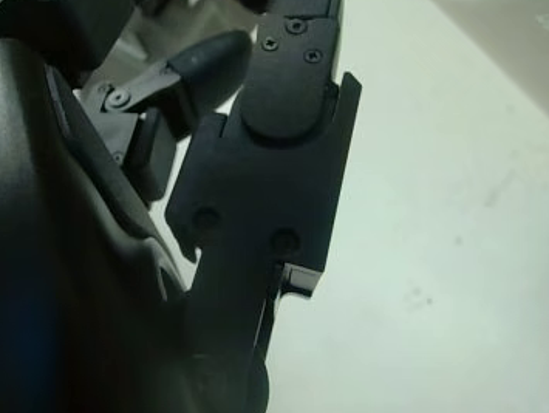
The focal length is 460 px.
The actual distance between the spot at pixel [430, 127] and the spot at pixel [463, 354] is close to 99 mm.
The actual distance between the spot at pixel [388, 178] and the spot at pixel [546, 217] is close to 67 mm.
The actual distance between the spot at pixel [388, 265] and the spot at pixel [535, 265] is close to 56 mm.
Of the spot at pixel [535, 265] and the spot at pixel [388, 265], the camera is closer to the spot at pixel [535, 265].
Checking the spot at pixel [546, 217] against the spot at pixel [426, 36], the farther from the camera turns out to be the spot at pixel [426, 36].
The z-distance from the camera to the spot at pixel [463, 354] is 193 mm.
